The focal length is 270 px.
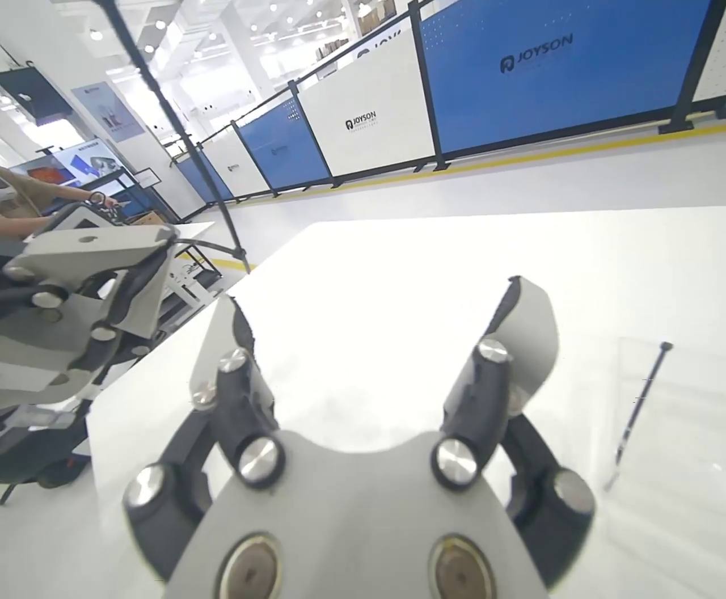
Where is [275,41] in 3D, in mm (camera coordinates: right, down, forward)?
(-1521, -4062, 4177)

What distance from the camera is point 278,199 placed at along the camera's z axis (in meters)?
3.481

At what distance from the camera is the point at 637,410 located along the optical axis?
18.0cm

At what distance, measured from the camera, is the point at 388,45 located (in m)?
1.967

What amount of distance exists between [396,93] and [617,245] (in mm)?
2459

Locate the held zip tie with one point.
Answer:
(218, 247)

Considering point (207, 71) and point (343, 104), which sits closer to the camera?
point (343, 104)

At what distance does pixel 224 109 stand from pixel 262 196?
234.0cm

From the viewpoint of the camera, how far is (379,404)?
9.91 inches

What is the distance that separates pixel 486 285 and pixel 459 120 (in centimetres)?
229.6

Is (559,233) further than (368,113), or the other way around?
(368,113)

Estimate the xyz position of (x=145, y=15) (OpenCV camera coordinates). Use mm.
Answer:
(-3501, -4274, 3921)

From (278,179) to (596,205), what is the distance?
3492 millimetres

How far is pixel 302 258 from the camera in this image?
551 mm

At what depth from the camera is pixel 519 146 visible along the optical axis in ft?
6.728

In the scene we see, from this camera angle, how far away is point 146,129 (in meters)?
4.139

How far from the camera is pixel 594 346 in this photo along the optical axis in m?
0.222

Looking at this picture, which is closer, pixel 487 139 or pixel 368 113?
pixel 487 139
